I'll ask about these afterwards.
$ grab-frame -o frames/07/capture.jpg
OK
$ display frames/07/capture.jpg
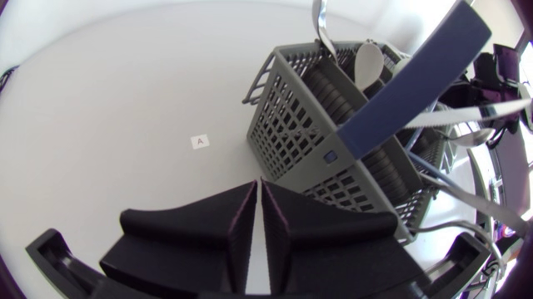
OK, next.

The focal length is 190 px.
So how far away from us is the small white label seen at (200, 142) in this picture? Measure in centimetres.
19.5 centimeters
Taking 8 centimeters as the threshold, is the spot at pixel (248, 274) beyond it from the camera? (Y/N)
Y
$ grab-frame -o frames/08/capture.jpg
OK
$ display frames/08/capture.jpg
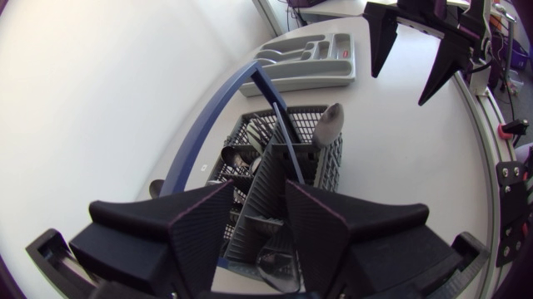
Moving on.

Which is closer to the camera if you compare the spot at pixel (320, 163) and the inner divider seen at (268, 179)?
the spot at pixel (320, 163)
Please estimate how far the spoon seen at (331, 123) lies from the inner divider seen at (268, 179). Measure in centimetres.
10.8 centimeters
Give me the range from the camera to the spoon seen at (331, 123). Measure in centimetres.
15.9 centimeters
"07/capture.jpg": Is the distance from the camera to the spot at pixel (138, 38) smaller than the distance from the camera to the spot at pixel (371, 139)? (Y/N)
N
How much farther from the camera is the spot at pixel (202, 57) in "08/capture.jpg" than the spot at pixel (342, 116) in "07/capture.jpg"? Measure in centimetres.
62.2 centimeters
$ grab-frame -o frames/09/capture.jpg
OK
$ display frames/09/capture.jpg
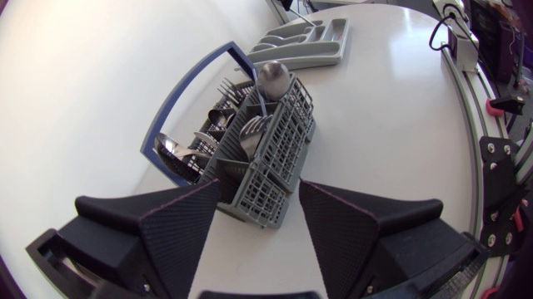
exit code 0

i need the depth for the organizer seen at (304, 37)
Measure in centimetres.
53.7 centimeters
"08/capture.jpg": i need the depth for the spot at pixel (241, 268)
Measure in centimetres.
15.7 centimeters
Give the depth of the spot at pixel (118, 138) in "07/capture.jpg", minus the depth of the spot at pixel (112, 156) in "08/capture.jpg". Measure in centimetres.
-31.0 centimeters
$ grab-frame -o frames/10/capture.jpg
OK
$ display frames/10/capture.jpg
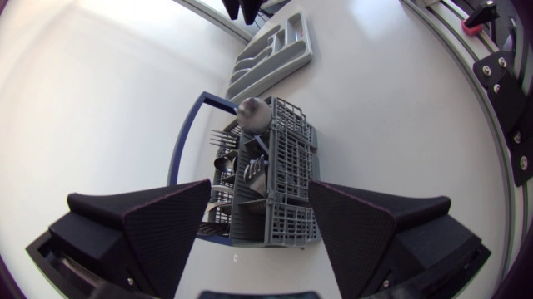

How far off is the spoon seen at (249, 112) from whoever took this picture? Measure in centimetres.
21.3 centimeters
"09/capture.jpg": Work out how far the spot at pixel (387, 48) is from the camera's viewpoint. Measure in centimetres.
36.8 centimeters
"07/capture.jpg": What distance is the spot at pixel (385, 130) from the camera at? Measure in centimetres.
8.0 centimeters
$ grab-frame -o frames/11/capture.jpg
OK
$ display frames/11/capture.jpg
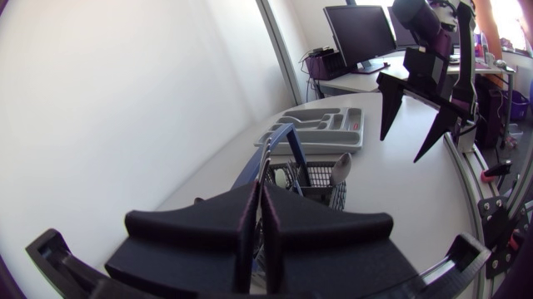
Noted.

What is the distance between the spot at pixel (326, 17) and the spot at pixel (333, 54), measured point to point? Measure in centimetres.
32.0 centimeters
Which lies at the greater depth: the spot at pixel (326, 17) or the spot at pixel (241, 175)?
the spot at pixel (326, 17)
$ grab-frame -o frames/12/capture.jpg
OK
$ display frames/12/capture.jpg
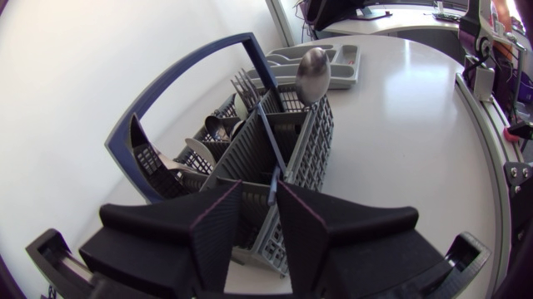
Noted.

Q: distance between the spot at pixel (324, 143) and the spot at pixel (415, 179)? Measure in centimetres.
14.7 centimeters
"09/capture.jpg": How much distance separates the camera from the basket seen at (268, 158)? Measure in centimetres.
22.1 centimeters
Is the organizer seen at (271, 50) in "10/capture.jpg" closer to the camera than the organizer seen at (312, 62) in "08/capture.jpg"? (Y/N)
N
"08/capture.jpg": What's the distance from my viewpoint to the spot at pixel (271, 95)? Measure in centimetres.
25.1 centimeters
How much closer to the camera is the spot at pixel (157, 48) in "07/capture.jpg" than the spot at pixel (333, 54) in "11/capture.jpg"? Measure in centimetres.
102.6 centimeters
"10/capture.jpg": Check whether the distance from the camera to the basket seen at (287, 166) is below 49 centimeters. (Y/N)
Y
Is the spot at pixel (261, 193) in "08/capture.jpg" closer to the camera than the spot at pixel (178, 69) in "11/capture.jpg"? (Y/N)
Y
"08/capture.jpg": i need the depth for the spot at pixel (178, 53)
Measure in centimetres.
68.3 centimeters
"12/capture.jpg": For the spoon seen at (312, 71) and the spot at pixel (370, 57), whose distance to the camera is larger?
the spot at pixel (370, 57)
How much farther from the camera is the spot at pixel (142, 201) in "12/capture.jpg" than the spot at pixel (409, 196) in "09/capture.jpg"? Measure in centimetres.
19.2 centimeters
